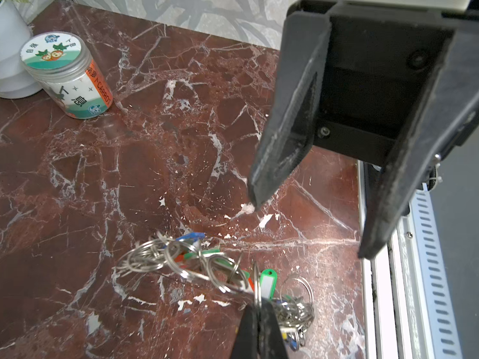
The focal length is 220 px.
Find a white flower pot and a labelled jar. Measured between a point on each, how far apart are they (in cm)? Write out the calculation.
White flower pot: pixel (4, 30), depth ≈ 30.4 cm
Labelled jar: pixel (55, 55), depth ≈ 30.9 cm
Gap across the image ≈ 7.4 cm
Depth gap = 30.9 - 30.4 = 0.5 cm
Distance = √(gap across the image² + depth gap²) = √(7.4² + 0.5²) = 7.4 cm
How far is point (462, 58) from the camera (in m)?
0.074
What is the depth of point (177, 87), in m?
0.430
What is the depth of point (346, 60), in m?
0.104
